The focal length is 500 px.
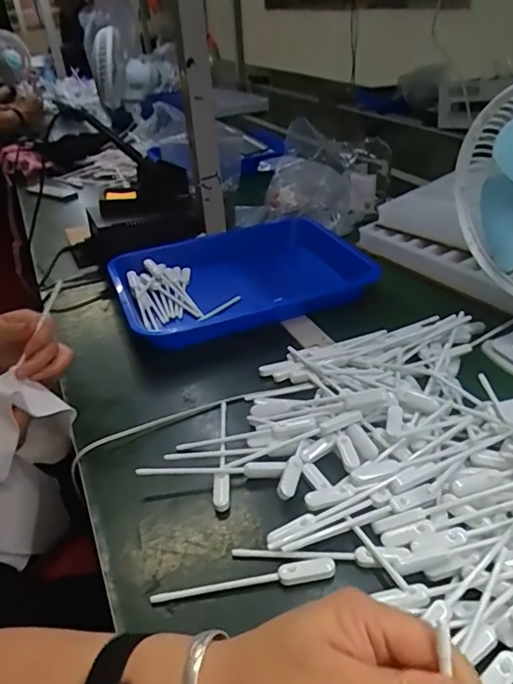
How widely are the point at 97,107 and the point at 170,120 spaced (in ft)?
2.42

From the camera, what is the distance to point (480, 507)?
0.41m

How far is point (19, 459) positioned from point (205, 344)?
281mm

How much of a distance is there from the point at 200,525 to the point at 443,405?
0.837 feet

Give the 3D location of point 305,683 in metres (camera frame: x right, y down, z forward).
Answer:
(0.020, 0.141, 0.209)

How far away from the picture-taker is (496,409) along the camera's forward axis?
48.6 centimetres

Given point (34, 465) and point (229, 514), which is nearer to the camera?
point (229, 514)

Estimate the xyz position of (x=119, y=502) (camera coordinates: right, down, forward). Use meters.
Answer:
(-0.128, 0.150, 0.471)

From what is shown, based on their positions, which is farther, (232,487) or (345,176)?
(345,176)

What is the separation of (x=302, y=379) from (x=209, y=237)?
0.40 meters

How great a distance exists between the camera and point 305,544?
413 millimetres

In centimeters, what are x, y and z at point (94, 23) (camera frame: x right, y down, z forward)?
(-68.4, -134.5, 212.8)

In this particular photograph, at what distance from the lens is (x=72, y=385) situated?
63.1 cm

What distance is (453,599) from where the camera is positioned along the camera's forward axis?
35.9cm

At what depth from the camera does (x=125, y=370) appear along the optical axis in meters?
0.66

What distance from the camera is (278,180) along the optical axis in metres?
0.96

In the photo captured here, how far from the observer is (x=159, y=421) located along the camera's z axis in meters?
0.55

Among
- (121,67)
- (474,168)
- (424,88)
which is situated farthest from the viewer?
(424,88)

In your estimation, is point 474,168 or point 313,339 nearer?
point 474,168

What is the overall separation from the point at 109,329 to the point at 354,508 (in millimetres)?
456

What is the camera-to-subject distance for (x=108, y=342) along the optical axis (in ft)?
2.31

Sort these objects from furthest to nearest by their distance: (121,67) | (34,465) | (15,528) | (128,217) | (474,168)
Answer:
1. (121,67)
2. (128,217)
3. (34,465)
4. (15,528)
5. (474,168)

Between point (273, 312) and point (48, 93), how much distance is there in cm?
234.3
